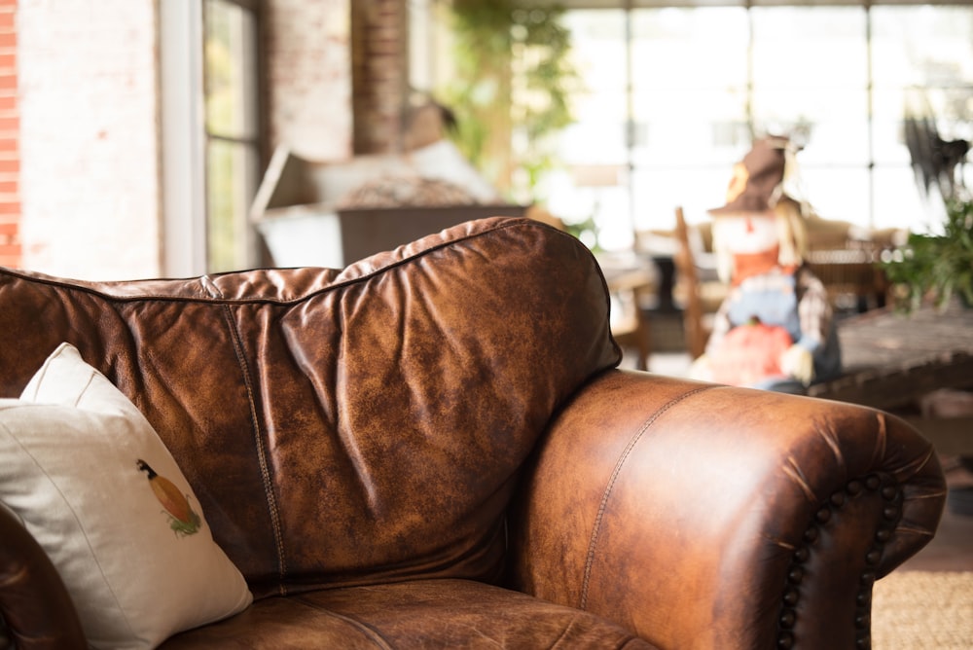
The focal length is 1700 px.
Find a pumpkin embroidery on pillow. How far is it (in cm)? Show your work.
Position in the image: (172, 502)
Endpoints: (139, 458), (195, 532)
Span in pixels = sqrt((195 - 139)^2 + (532 - 458)^2) = 93 px
Physical span: about 12.4 cm
Depth = focal length * physical span / span in pixels = 1700 * 12.4 / 93 = 226.7 cm
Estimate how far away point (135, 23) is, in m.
4.345
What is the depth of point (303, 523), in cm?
247.3
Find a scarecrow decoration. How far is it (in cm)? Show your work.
Position in the image: (768, 285)
Endpoints: (756, 141), (777, 390)
Span in pixels = sqrt((777 - 756)^2 + (390 - 141)^2) = 250 px
Physical span: about 53.0 cm
Depth = focal length * physical span / span in pixels = 1700 * 53.0 / 250 = 360.4 cm
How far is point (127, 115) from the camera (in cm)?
436.2
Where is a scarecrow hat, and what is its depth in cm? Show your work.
Position in the image: (757, 178)
Endpoints: (718, 215), (784, 137)
Span in pixels = sqrt((784 - 718)^2 + (215 - 137)^2) = 102 px
Physical span: about 21.6 cm
Depth = focal length * physical span / span in pixels = 1700 * 21.6 / 102 = 360.0 cm
